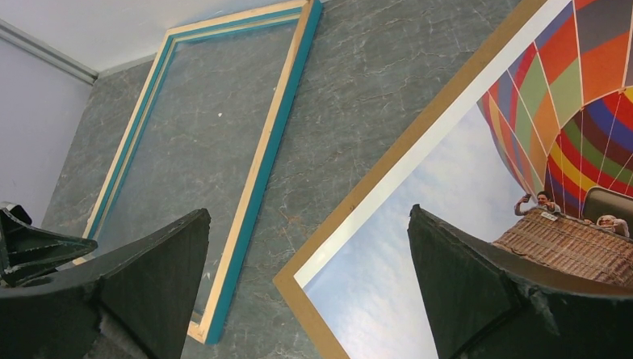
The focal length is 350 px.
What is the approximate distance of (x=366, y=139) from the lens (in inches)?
14.25

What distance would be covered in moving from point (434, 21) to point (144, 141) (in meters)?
0.48

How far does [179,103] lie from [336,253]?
0.39 m

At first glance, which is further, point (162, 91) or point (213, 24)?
point (162, 91)

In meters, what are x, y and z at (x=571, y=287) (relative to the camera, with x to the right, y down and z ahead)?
(0.049, 0.021, 0.067)

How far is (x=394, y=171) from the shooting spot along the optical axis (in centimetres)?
32.8

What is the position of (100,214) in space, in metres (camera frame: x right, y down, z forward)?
(-0.364, 0.059, 0.579)

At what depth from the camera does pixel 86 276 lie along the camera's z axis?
0.08 metres

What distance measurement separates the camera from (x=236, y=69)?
51.6 centimetres

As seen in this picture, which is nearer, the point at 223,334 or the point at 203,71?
the point at 223,334

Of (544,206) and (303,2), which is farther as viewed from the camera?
(303,2)

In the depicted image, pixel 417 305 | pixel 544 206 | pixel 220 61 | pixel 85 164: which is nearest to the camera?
pixel 544 206

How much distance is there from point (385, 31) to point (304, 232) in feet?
0.79

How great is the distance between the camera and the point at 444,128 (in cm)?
31.6

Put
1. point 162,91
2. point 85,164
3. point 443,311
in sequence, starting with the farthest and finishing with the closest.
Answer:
point 85,164 → point 162,91 → point 443,311

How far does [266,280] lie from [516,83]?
300mm

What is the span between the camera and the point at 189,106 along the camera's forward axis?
549mm

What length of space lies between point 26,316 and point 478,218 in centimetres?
28.5

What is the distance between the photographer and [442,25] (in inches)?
14.09

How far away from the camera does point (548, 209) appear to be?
10.10 inches

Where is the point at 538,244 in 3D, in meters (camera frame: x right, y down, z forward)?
(0.160, 0.047, 0.253)

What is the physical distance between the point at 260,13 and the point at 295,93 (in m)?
0.17

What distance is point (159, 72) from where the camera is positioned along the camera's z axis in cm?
62.0
